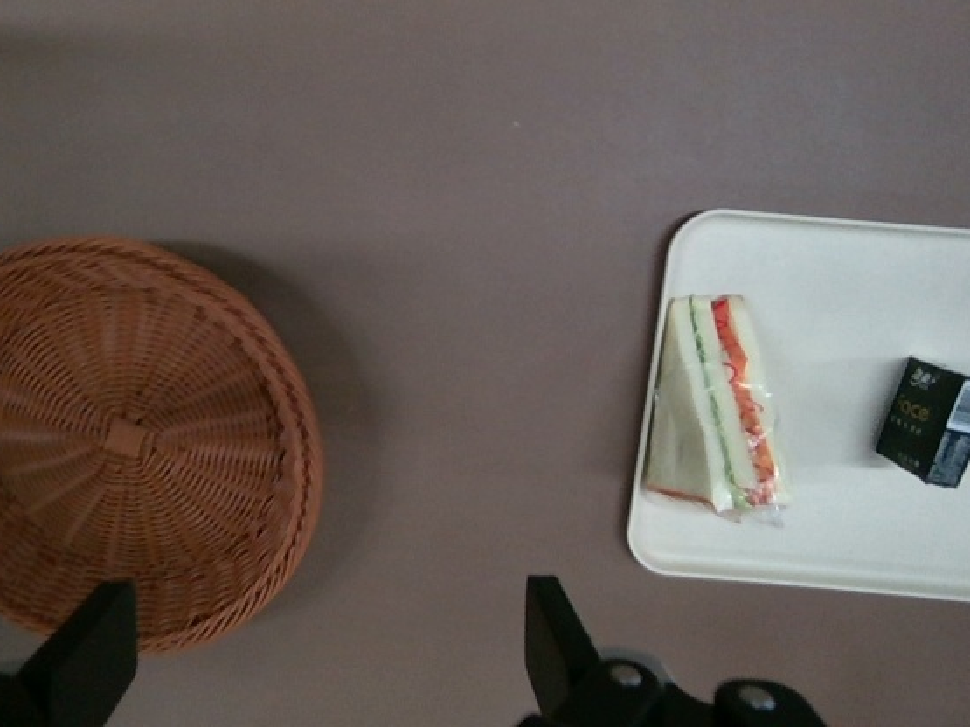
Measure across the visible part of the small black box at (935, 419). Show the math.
Real span ≈ 7.1 cm
Endpoints: (915, 475), (953, 372)
Span in the image = √((953 − 915)² + (475 − 372)²) = 110 px
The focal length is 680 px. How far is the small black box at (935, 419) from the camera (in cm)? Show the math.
Depth = focal length × real span ÷ span in the image = 680 × 7.1 ÷ 110 = 43.9 cm
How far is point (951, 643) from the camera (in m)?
0.506
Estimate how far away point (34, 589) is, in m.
0.483
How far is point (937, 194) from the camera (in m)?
0.454
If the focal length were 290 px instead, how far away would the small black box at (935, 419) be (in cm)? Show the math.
Depth = focal length × real span ÷ span in the image = 290 × 7.1 ÷ 110 = 18.7 cm
